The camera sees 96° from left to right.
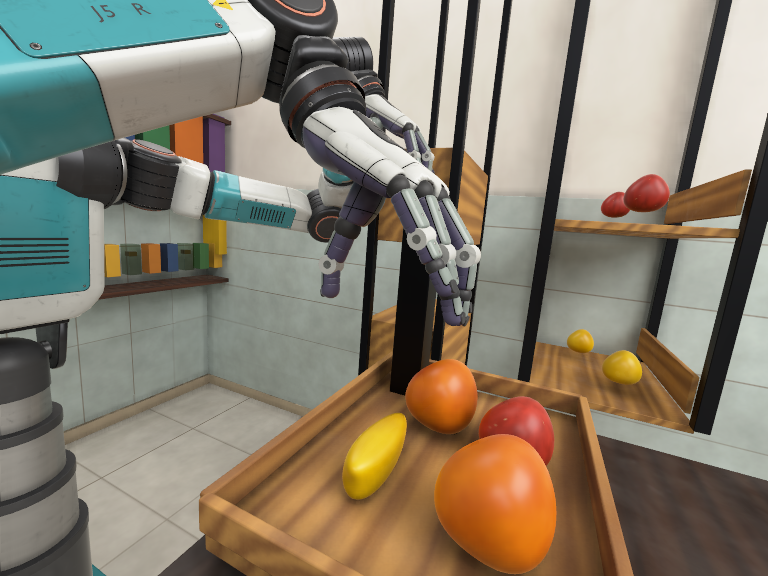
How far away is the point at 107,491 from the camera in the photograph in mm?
1309

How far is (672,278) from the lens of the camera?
1.145m

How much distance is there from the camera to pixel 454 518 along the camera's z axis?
0.786 ft

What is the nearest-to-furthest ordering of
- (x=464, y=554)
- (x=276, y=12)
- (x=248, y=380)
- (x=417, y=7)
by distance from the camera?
(x=276, y=12) < (x=464, y=554) < (x=417, y=7) < (x=248, y=380)

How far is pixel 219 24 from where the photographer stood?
0.208m

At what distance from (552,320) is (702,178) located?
0.641 m

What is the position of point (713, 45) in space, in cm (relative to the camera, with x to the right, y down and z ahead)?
(96.3, -70.9, 100.5)

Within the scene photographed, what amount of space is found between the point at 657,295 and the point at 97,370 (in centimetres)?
234.4

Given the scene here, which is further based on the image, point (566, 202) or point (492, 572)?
point (566, 202)

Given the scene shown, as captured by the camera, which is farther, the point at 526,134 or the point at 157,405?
the point at 157,405

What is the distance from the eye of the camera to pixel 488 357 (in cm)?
143.6

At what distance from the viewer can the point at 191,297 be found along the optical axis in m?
2.021

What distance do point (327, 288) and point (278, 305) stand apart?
1678mm

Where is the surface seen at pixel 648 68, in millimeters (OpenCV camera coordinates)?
(861, -714, 1119)

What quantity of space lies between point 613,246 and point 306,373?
1.515m

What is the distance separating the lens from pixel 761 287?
105.6 cm

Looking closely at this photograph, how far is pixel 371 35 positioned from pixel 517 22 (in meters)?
0.604

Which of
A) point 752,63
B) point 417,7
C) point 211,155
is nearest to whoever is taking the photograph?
point 752,63

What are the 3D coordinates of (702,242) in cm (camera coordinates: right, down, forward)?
(101.9, -14.6, 110.1)

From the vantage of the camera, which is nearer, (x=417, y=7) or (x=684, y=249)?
(x=684, y=249)

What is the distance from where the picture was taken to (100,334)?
162.0 centimetres

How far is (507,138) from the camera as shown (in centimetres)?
132.0

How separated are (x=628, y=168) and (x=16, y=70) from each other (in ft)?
4.799
